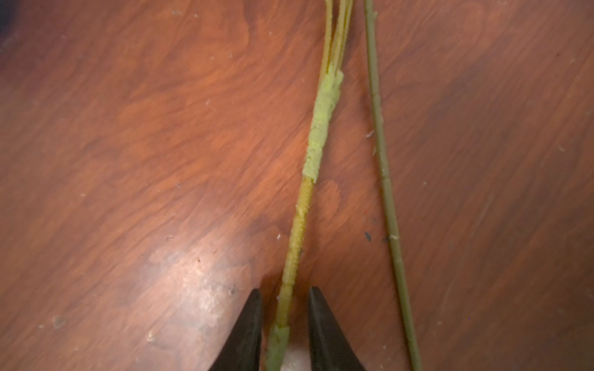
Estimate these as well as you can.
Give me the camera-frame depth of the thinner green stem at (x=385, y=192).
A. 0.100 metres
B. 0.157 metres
A

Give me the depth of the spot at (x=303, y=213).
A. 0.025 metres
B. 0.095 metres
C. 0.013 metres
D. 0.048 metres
B

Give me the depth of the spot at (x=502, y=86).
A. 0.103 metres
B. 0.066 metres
A

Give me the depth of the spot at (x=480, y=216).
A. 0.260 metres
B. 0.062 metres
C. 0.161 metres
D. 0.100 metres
D

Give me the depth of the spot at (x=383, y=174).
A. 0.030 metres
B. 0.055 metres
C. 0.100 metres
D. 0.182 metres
C

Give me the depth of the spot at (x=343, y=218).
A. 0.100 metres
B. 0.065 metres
A

